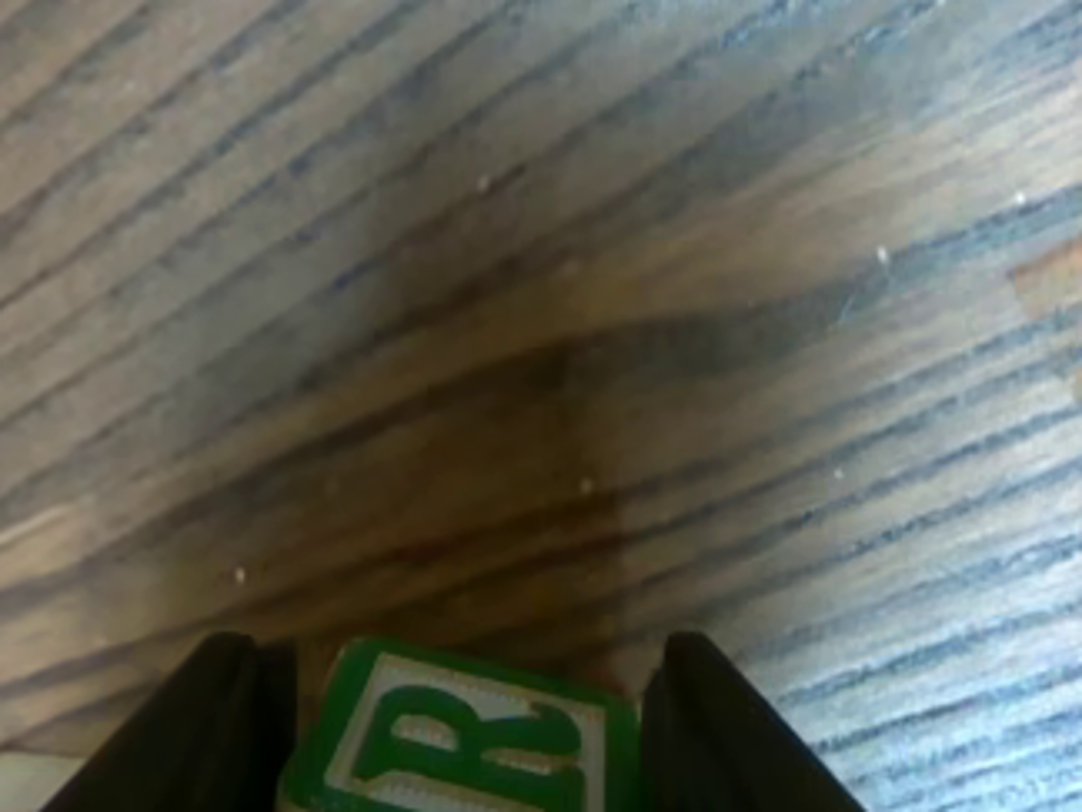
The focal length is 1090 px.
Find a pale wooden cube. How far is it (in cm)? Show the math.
Position in the image: (462, 803)
Opposite edges: (285, 773), (636, 773)
Size in the image = 636 - 285 = 351 px
Real size ~ 2.8 cm
Depth = focal length * real size / size in the image = 1090 * 2.8 / 351 = 8.7 cm
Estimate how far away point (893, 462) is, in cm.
10.0
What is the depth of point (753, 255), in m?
0.100
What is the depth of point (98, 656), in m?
0.119
